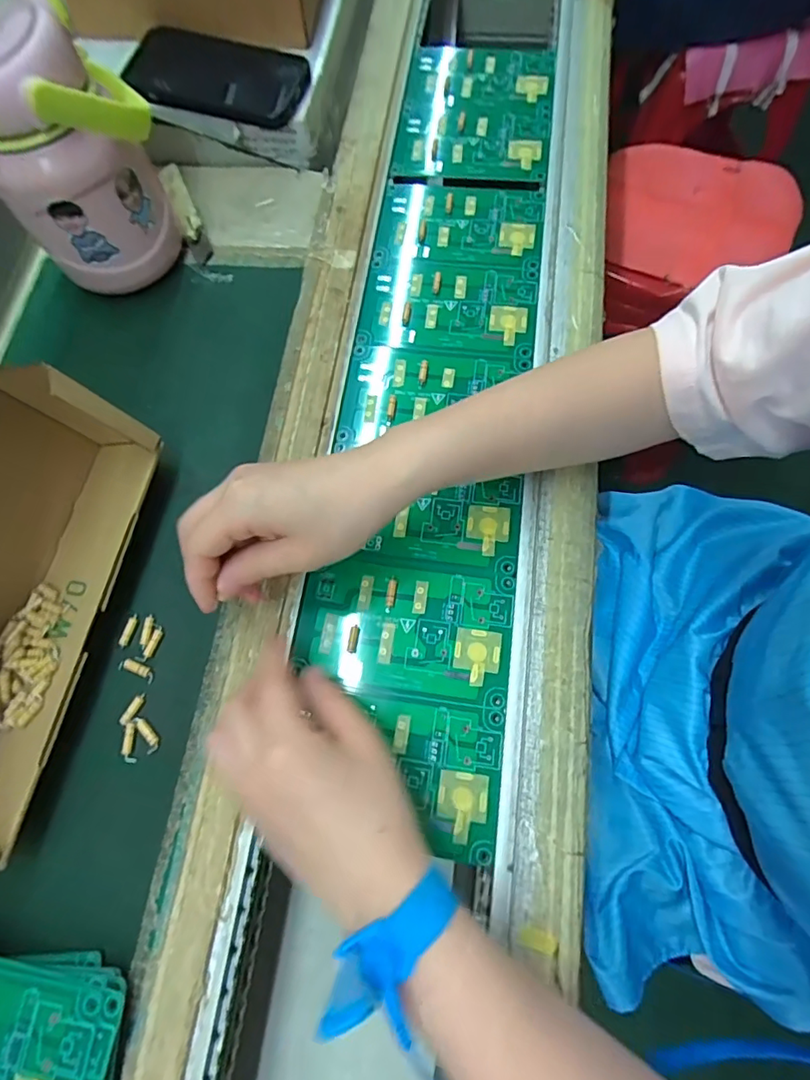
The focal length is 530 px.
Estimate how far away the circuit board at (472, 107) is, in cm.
47.6
